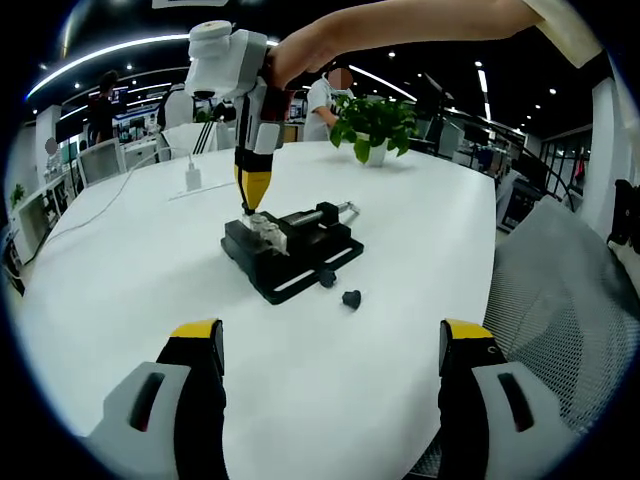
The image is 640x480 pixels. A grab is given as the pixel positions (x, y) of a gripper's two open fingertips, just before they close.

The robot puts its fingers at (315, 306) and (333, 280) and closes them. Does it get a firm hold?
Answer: No

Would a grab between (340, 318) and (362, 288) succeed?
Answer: Yes

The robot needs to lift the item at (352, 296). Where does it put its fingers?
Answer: [[337, 295], [364, 308]]

